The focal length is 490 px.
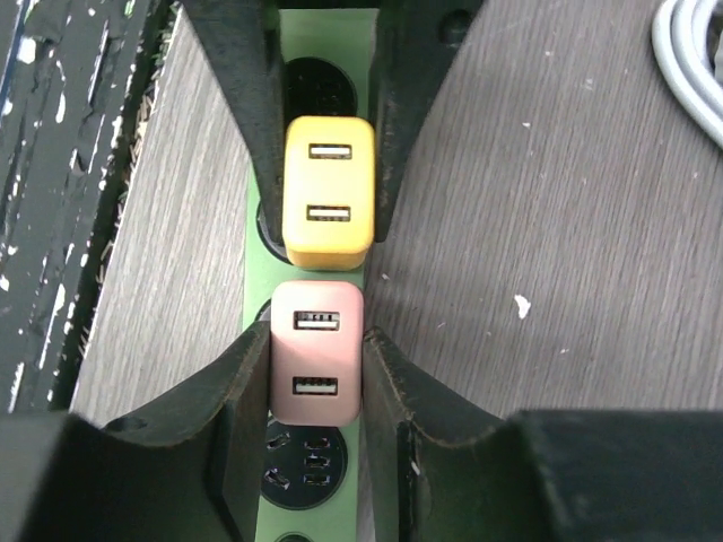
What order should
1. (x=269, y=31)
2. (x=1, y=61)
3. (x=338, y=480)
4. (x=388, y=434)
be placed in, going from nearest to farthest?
(x=388, y=434) → (x=269, y=31) → (x=338, y=480) → (x=1, y=61)

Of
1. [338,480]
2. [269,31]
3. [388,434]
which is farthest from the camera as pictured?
[338,480]

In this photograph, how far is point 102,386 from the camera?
220 millimetres

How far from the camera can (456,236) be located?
0.23 metres

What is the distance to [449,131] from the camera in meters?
0.23

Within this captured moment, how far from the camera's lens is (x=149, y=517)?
0.05m

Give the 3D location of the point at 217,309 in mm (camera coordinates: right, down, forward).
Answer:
(-67, 18, 223)

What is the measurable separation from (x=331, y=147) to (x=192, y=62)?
0.13 metres

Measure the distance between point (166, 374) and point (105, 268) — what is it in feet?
0.19

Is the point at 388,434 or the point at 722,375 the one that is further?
the point at 722,375

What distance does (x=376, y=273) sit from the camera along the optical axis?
0.23 metres

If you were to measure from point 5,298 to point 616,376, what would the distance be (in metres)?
0.29

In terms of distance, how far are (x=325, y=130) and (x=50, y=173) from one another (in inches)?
6.38

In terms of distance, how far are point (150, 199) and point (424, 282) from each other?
0.13 metres

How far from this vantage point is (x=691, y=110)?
0.22m

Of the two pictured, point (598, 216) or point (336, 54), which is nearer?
point (336, 54)

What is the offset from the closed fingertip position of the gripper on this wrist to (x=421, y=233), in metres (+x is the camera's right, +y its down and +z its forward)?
(0.042, -0.037, 0.078)

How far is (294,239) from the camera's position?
0.14m

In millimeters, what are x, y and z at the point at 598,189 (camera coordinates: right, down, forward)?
(106, -37, 229)

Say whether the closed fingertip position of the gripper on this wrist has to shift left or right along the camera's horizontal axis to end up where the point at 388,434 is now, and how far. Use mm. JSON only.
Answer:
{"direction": "right", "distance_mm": 19}

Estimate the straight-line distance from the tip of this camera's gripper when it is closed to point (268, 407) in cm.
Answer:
2.7

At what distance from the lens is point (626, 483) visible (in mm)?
32

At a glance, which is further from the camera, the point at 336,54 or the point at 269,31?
the point at 336,54

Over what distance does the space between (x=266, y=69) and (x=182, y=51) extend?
0.14m

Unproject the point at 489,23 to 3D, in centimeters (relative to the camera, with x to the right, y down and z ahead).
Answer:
(5.9, -11.4, 23.1)

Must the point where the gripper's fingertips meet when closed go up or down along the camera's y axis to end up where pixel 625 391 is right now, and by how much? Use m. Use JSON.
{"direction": "down", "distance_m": 0.034}

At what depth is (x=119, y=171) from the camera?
0.23 metres
